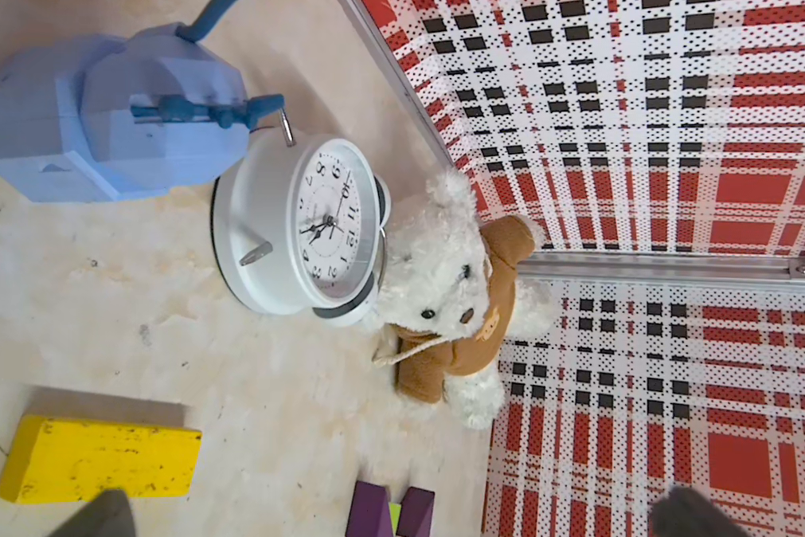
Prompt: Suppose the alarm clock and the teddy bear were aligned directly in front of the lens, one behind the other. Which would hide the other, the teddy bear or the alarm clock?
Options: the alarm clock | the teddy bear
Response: the alarm clock

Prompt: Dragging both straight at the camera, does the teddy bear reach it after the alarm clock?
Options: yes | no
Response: yes

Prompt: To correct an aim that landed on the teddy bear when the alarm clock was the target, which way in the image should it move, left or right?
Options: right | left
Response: left

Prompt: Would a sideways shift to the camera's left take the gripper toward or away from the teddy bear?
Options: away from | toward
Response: away from

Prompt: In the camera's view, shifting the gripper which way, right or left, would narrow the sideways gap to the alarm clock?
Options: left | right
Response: left

